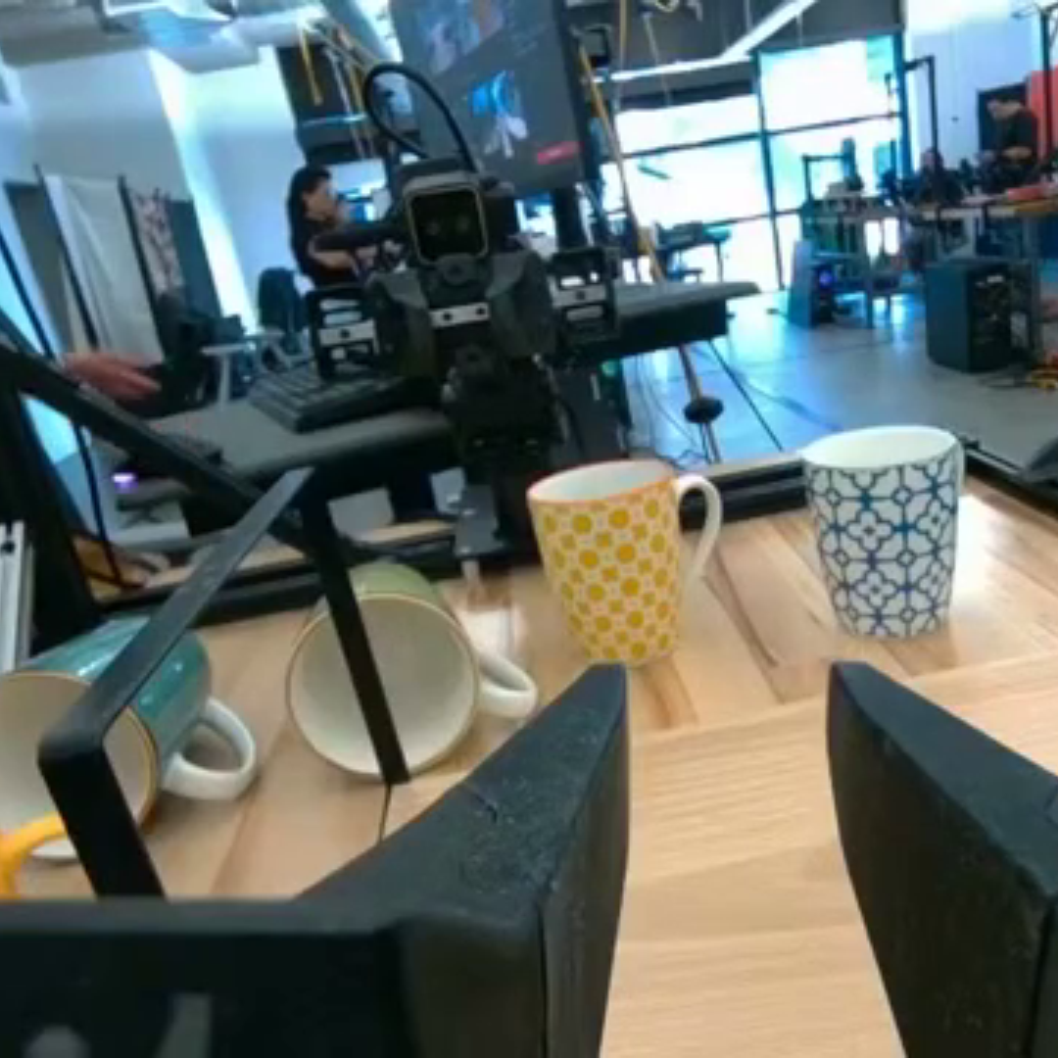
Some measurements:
Rotate the picture so its right edge becomes the top. Is the white handle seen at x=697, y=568 now below or above the blue-patterned white mug seen at x=886, y=468?
below

If a sideways scanning beam hits the white handle after the teal mug seen at x=24, y=700, is it travelling toward the left or right?
right

Scanning the photo from the right edge inward, does the blue-patterned white mug seen at x=886, y=468 show up later than the teal mug seen at x=24, y=700?
no

